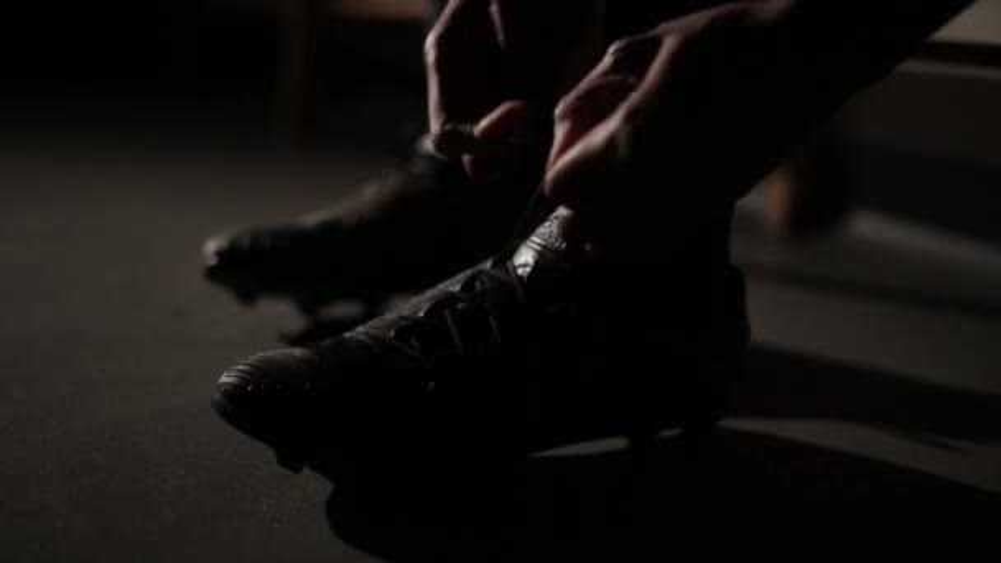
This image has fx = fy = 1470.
Depth comparison of the surface at [232, 275] and the surface at [628, 275]: the farther is the surface at [232, 275].
The boot tongue @ [544, 249] sits seventy-seven centimetres from the camera.
The black football boot @ [504, 361] sits seventy-seven centimetres from the camera.
The surface at [259, 392] sits seventy-three centimetres from the camera.
